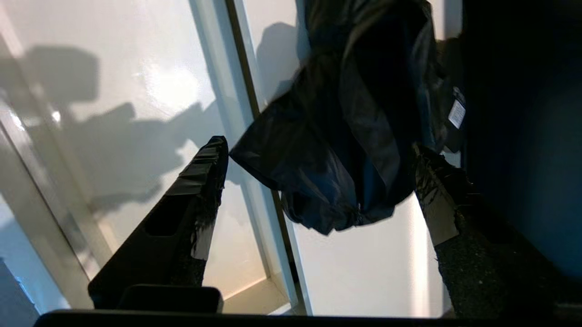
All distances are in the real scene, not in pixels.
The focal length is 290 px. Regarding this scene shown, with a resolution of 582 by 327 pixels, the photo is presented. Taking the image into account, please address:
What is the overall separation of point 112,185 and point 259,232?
19.9cm

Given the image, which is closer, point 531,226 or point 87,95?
point 87,95

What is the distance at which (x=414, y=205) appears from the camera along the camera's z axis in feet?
1.33

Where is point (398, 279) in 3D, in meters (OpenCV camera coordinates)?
(0.154, 0.168, 0.424)

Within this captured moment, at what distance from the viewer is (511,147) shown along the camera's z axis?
0.46 m

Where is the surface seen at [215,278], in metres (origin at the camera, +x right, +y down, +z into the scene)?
(-0.110, 0.162, 0.413)

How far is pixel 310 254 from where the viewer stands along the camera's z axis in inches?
12.73

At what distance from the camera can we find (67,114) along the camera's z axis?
289 millimetres

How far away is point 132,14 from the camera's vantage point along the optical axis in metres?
0.29

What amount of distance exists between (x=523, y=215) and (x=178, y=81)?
1.838 feet

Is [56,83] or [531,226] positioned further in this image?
[531,226]

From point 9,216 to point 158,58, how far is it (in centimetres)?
19.8

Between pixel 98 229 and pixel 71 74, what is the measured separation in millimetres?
166

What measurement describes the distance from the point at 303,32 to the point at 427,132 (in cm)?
14.4

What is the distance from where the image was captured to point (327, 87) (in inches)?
8.60

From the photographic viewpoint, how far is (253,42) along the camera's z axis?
9.57 inches

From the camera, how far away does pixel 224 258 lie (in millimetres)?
412

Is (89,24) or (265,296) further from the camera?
(265,296)

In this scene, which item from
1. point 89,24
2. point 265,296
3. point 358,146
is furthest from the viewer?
point 265,296

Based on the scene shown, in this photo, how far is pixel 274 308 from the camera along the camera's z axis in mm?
407

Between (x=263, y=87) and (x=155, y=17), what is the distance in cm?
15.8

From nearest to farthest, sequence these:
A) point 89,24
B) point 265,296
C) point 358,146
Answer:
point 358,146
point 89,24
point 265,296

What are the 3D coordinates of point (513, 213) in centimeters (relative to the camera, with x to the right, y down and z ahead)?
(37.3, 8.3, 49.1)
